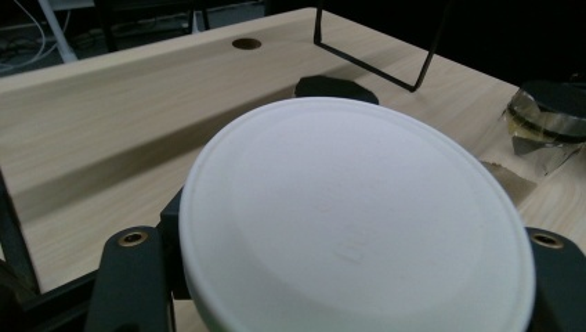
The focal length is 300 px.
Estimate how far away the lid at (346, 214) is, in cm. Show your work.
Physical size ~ 8.1 cm
Endpoints: (180, 214), (516, 214)
Apparent size = 516 - 180 = 336 px
Depth = focal length * physical size / apparent size = 300 * 8.1 / 336 = 7.2 cm
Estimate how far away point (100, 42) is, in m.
1.86
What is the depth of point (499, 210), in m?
0.07
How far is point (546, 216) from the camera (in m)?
0.27
